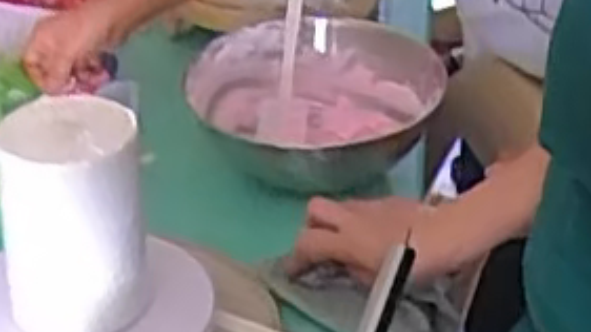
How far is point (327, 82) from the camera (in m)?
1.071
